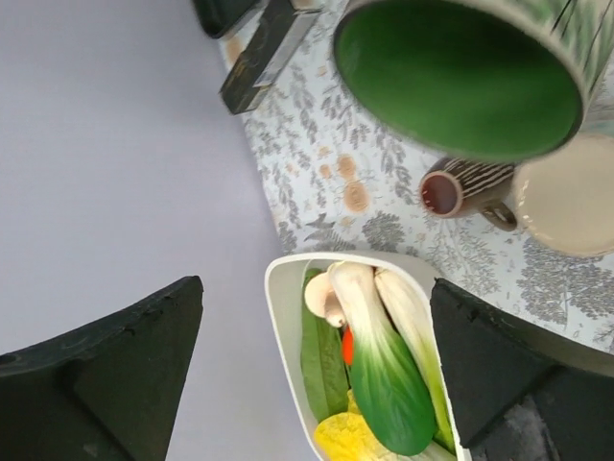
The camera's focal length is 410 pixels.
Forward gap along the gripper's pointing direction between gripper tips and the brown cup @ x=462, y=184? -> 0.170m.
Sideways move to line up with the brown cup @ x=462, y=184, please. -> Right by 0.121m.
